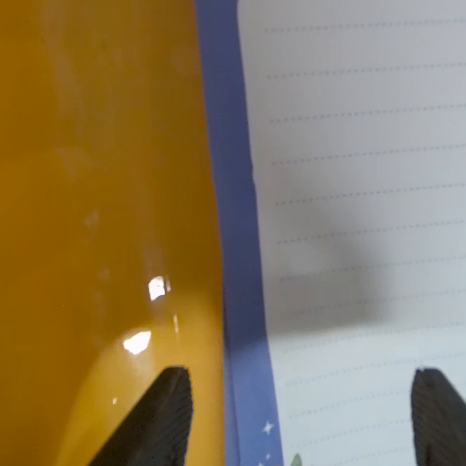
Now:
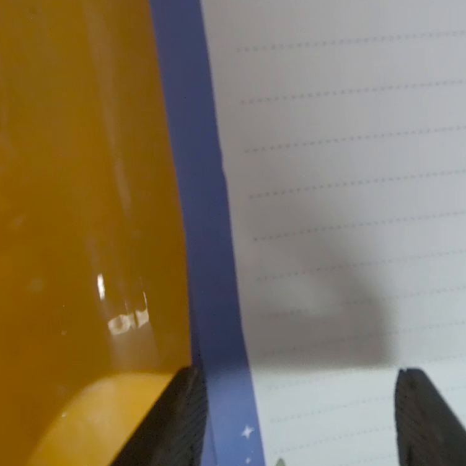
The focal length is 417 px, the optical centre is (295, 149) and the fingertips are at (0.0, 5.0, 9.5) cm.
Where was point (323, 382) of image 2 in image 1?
[337, 377]
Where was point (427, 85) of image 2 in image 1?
[431, 109]
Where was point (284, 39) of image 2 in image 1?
[308, 68]
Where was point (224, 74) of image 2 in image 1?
[256, 97]
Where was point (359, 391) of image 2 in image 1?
[371, 385]
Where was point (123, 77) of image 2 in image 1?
[172, 100]
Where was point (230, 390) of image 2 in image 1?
[253, 386]
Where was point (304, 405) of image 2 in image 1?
[320, 400]
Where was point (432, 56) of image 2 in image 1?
[435, 83]
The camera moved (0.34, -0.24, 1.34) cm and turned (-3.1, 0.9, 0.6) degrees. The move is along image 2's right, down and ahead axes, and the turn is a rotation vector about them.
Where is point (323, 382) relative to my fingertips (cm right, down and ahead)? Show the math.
Match in image 1: (337, 377)
Lens distortion: small
With the camera's turn undone = (337, 377) rotated by (3.1, -0.9, -0.6) degrees = (332, 348)
Parallax in y = 348 − 382 = -34 px
Pixels from centre = 348 − 149 = 199 px
Depth = (focal length × move down − pixels from centre × move ahead) ÷ parallax = (417 × (-0.24) − 199 × 1.34) ÷ (-34) = (-100.08 − 266.66) ÷ (-34) = -366.74 ÷ (-34) = 10.8 cm
Right of the camera ≈ 0.7 cm
Down from the camera ≈ 5.7 cm
From the fingertips = (right, down, depth) − fingertips = (0.7, 5.7, 10.8) − (0.0, 5.0, 9.5) = (0.7, 0.7, 1.3) cm
Would the fingertips close on that exact spot? maybe
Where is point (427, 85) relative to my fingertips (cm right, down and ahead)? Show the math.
Match in image 1: (431, 109)
Lens distortion: small
With the camera's turn undone = (431, 109) rotated by (3.1, -0.9, -0.6) degrees = (424, 85)
Parallax in x = 424 − 427 = -3 px, too small to triangulate
Depth ≈ 8.6 cm
Right of the camera = (x − centre x) × depth ÷ focal length = (427 − 295) × 8.6 ÷ 417 = 2.7 cm
Down from the camera = (y − centre y) × depth ÷ focal length = (85 − 149) × 8.6 ÷ 417 = -1.3 cm
From the fingertips = (right, down, depth) − fingertips = (2.7, -1.3, 8.6) − (0.0, 5.0, 9.5) = (2.7, -6.3, -0.9) cm
Would the fingertips close on that exact spot? no
